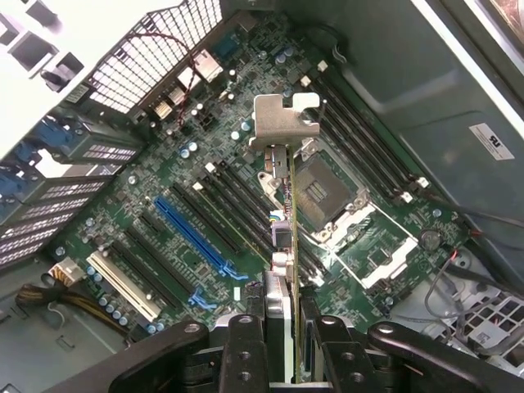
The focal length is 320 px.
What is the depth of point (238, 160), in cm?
30.8
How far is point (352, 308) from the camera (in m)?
0.327
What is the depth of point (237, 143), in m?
0.307
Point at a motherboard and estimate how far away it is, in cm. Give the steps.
Pixel: (177, 232)
Edge pixels: (147, 329), (369, 110)
Size in pixels = √((369 - 147)² + (329 - 110)²) = 312 px
True size ≈ 30.5 cm
Depth = focal length · true size / size in pixels = 320 · 30.5 / 312 = 31.3 cm
